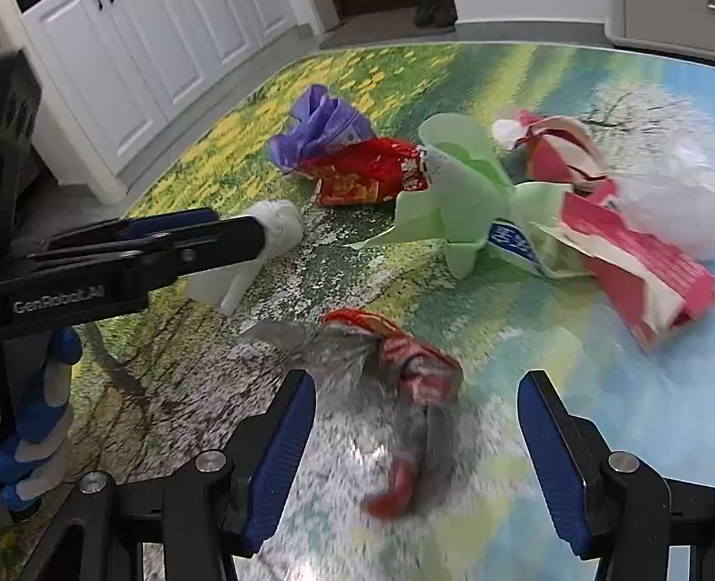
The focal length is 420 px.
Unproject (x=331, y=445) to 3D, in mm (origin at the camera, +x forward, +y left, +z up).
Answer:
(154, 11, -59)

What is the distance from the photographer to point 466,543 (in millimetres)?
116

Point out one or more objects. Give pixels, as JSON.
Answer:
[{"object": "red-and-clear wrapper", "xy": [400, 371]}]

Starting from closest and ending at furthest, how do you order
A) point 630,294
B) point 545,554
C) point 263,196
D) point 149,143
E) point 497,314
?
point 545,554
point 630,294
point 497,314
point 263,196
point 149,143

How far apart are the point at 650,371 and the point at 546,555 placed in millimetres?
75

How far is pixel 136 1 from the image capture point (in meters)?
1.323

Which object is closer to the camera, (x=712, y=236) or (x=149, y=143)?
(x=712, y=236)

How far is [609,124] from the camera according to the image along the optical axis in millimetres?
209

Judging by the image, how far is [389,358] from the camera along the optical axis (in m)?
0.142

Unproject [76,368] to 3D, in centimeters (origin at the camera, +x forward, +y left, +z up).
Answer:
(24.4, 19.8, -5.5)

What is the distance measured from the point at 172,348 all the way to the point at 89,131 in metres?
1.669

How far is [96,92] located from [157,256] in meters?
1.757

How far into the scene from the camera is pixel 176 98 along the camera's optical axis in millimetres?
1693

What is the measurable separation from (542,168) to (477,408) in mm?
116

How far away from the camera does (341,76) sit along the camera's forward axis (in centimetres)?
37.3

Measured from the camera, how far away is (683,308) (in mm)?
110

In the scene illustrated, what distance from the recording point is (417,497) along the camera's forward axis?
13.1cm

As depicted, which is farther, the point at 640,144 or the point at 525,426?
the point at 640,144
